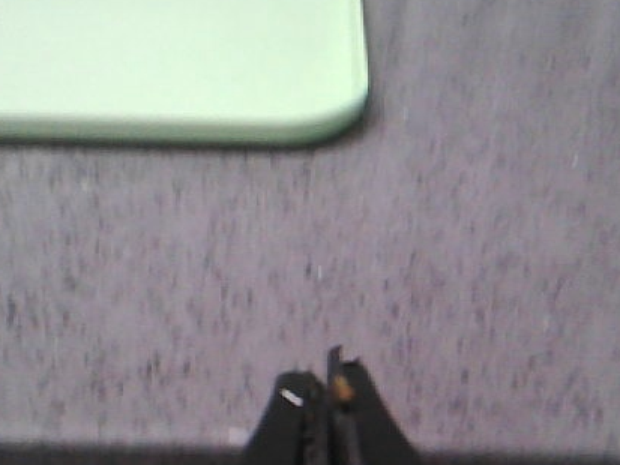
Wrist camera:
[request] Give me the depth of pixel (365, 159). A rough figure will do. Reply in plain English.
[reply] The depth of pixel (365, 159) is 27cm.
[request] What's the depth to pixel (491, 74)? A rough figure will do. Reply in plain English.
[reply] Seen from the camera, pixel (491, 74) lies at a depth of 33cm.
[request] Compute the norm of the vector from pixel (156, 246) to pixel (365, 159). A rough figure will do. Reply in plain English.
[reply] Between pixel (156, 246) and pixel (365, 159), the distance is 9cm.
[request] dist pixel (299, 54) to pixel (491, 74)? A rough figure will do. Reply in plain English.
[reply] Measured in 3D, the distance from pixel (299, 54) to pixel (491, 74) is 9cm.
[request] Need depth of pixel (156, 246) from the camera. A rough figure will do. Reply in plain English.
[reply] Looking through the camera, pixel (156, 246) is about 23cm away.
